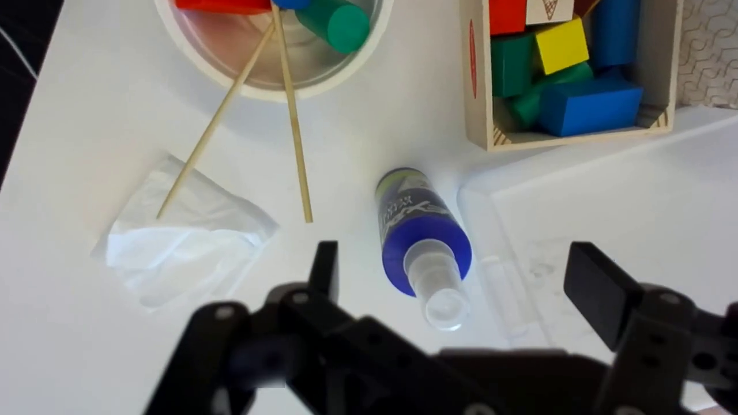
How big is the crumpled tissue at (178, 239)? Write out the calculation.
Physical size ≈ 11.2 cm
Edges: (127, 203), (237, 282)
Size in the image = sqrt((237 - 127)^2 + (282 - 203)^2) = 135 px
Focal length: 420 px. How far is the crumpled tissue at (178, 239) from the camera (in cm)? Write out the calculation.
Distance = focal length * physical size / size in the image = 420 * 11.2 / 135 = 34.8 cm
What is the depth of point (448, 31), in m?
0.329
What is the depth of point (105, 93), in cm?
33.4
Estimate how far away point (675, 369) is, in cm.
8.3
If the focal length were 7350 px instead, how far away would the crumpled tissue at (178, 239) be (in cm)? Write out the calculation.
Distance = focal length * physical size / size in the image = 7350 * 11.2 / 135 = 609.8 cm
